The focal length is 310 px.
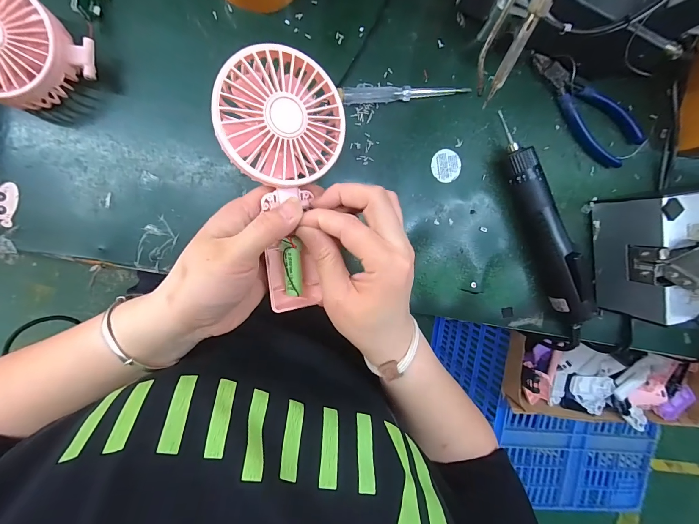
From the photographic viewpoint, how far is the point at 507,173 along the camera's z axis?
32.7 cm

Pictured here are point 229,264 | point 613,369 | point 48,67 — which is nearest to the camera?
point 229,264

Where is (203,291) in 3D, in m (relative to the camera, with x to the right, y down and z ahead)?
(-0.095, 0.019, 0.204)

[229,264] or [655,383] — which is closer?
[229,264]

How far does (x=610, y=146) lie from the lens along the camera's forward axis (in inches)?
13.93

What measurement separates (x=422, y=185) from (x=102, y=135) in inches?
12.31

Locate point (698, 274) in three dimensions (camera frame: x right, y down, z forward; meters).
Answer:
(0.310, 0.011, 0.280)

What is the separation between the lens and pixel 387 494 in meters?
0.20

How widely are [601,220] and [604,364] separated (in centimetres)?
53.1

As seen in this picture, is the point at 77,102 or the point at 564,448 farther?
the point at 564,448

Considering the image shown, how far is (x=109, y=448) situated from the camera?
16.9 centimetres

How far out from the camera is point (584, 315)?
13.41 inches

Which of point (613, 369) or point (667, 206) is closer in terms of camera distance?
point (667, 206)

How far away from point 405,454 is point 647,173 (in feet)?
1.35

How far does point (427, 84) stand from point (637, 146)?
0.25m

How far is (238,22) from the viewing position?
11.73 inches

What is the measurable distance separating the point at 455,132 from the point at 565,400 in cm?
71.8

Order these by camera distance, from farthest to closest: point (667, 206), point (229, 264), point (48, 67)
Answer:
point (667, 206), point (48, 67), point (229, 264)

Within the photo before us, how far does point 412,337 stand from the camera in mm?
258

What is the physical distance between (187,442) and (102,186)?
9.98 inches

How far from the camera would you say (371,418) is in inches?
9.38

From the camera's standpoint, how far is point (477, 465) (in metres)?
0.31

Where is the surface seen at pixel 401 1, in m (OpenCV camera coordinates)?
(0.052, -0.261, 0.316)
